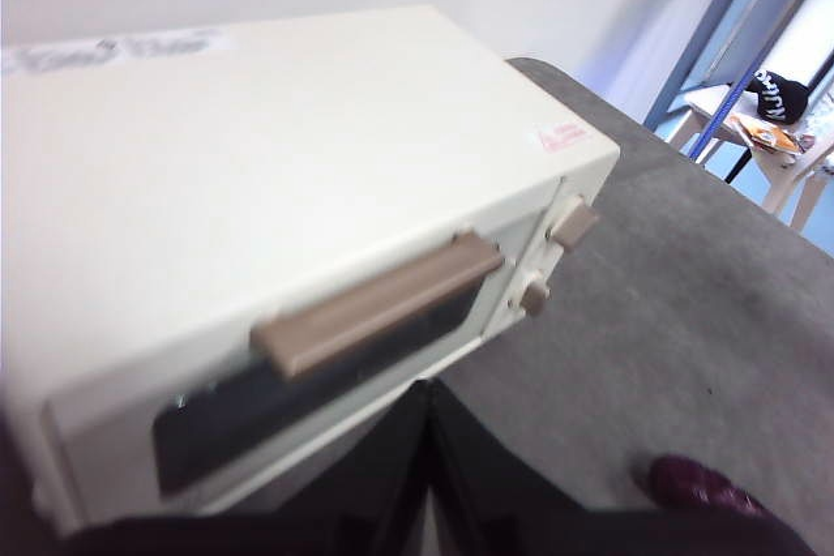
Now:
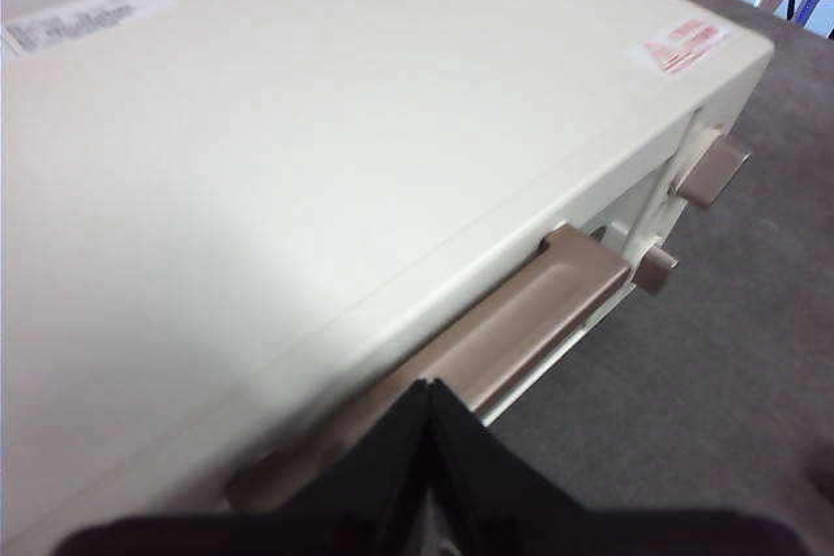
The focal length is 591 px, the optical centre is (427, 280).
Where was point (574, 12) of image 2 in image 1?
[496, 104]
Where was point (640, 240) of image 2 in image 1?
[525, 272]
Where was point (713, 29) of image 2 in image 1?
[582, 131]
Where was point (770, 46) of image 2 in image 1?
[617, 148]
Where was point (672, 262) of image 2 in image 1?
[547, 292]
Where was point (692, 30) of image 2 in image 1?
[569, 129]
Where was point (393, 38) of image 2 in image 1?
[375, 97]
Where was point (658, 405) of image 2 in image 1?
[528, 405]
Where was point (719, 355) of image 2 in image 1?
[579, 378]
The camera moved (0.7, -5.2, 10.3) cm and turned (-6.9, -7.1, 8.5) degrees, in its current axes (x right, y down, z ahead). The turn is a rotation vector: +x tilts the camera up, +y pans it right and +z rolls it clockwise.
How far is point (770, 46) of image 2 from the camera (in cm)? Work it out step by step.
In image 1: (617, 148)
Lens distortion: small
Without the rotation = (617, 148) rotated by (6.9, 7.1, -8.5) degrees = (681, 27)
Parallax in x = 681 - 770 = -89 px
Pixels from centre = 681 - 427 = 254 px
Depth = (focal length * move right - pixels from centre * move ahead) / parallax = (591 * 0.7 - 254 * 10.3) / (-89) = (413.7 - 2616.2) / (-89) = -2202.5 / (-89) = 24.7 cm
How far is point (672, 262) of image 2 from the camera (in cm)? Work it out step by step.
In image 1: (547, 292)
Lens distortion: small
Without the rotation = (547, 292) rotated by (6.9, 7.1, -8.5) degrees = (622, 196)
Parallax in y = 196 - 262 = -66 px
Pixels from centre = 196 - 280 = -84 px
Depth = (focal length * move down - pixels from centre * move ahead) / parallax = (591 * (-5.2) - (-84) * 10.3) / (-66) = (-3073.2 - (-865.2)) / (-66) = -2208 / (-66) = 33.5 cm
